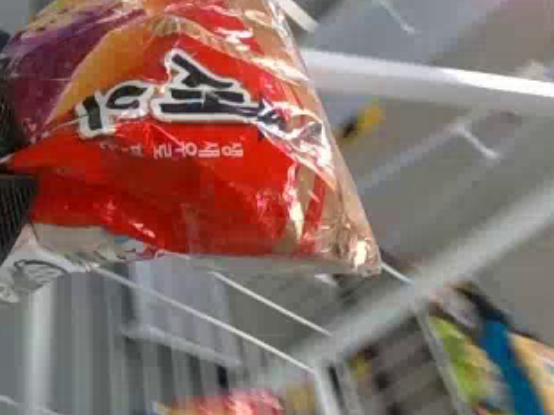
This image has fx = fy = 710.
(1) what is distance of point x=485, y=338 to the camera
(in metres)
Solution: roughly 1.47 m
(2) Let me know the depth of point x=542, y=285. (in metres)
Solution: roughly 1.83 m
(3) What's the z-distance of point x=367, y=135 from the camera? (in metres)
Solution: roughly 2.15 m
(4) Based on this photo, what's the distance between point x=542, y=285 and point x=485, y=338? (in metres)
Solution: roughly 0.44 m
